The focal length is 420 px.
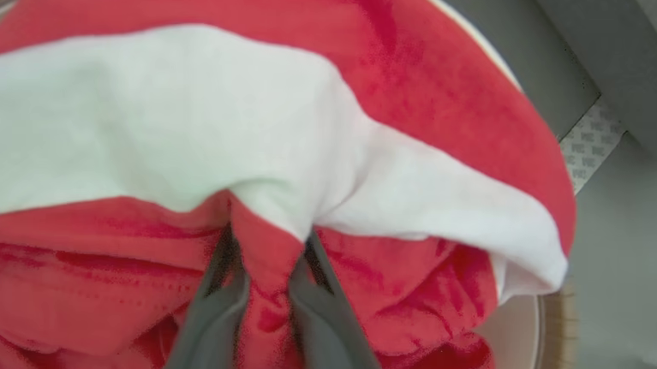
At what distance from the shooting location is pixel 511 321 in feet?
0.589

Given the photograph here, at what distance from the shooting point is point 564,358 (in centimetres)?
16.7

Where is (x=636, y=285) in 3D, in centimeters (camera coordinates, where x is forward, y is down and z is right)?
(37.2, 8.0, 24.3)

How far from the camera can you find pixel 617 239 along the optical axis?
1.207ft

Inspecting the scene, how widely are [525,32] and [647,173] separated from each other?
15.8cm

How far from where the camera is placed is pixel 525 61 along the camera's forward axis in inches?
13.68

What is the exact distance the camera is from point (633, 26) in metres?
0.287

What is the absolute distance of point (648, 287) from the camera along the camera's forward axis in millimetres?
377

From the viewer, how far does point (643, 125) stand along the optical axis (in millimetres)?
352

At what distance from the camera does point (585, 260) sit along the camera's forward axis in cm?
35.5

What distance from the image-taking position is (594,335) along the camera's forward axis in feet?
1.162

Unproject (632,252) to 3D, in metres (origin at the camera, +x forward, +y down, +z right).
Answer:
(0.373, 0.054, 0.240)

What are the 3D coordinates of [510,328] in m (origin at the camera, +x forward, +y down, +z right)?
(0.180, 0.057, 0.071)

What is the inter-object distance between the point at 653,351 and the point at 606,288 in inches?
2.78
